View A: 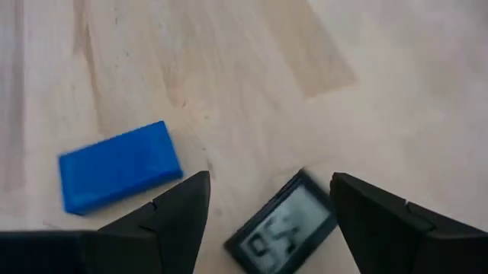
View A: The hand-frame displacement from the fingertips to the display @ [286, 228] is 1.2 centimetres to the right, 3.6 centimetres down and 1.1 centimetres forward.
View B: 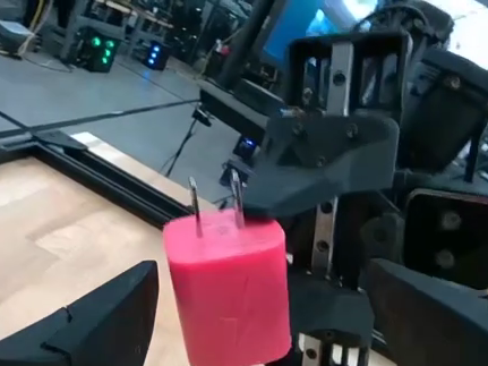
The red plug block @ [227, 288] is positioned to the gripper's left.
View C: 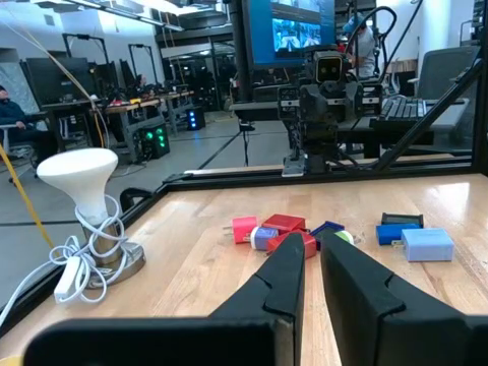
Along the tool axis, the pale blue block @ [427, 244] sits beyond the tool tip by 27.0 centimetres.
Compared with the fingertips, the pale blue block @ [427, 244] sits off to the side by 17.7 centimetres to the right.
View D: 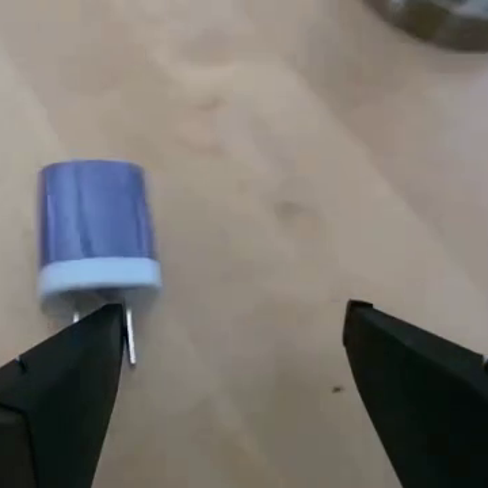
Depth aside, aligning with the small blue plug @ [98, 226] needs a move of 3.3 centimetres to the left and 2.3 centimetres up.
